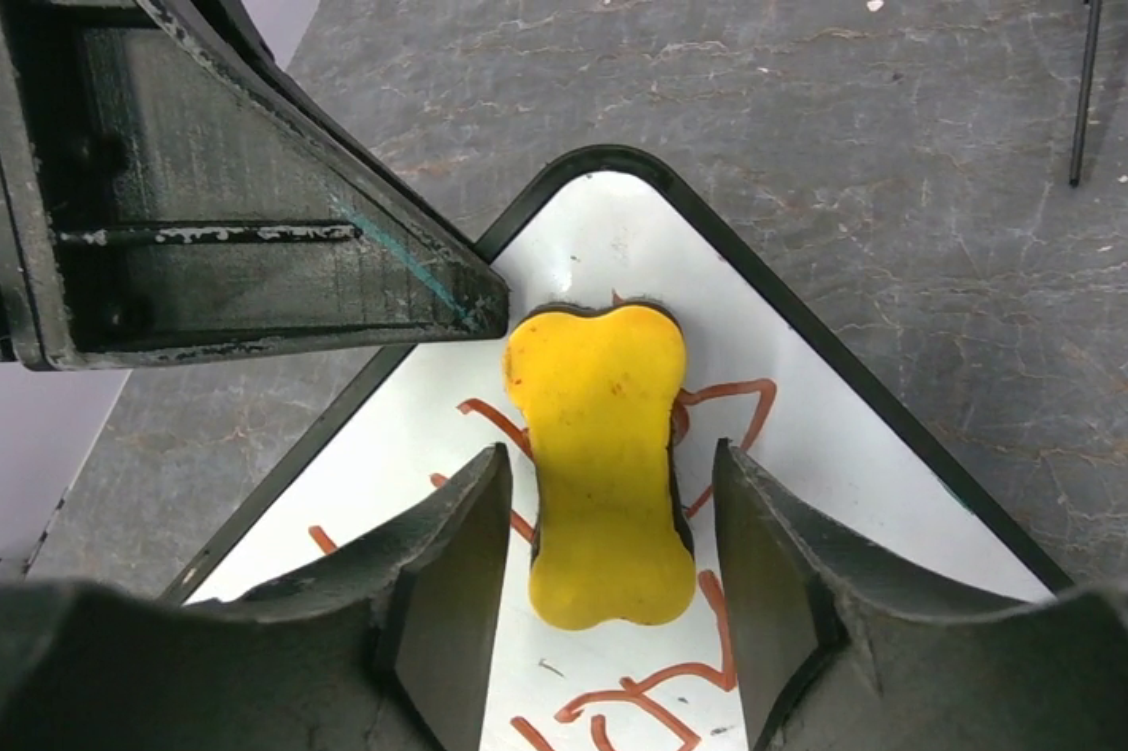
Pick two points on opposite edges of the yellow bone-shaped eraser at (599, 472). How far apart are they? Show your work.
Physical size ≈ 6.8 cm
Opposite edges: (591, 311), (608, 621)
Size in pixels = √((608 - 591)² + (621 - 311)²) = 310 px
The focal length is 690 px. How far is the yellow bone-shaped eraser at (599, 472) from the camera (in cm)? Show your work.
Distance = focal length · physical size / size in pixels = 690 · 6.8 / 310 = 15.1 cm
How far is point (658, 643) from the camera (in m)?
0.17
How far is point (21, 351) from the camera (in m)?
0.12
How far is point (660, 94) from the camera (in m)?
0.36
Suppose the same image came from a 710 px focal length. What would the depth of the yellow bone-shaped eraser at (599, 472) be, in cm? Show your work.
Distance = focal length · physical size / size in pixels = 710 · 6.8 / 310 = 15.6 cm
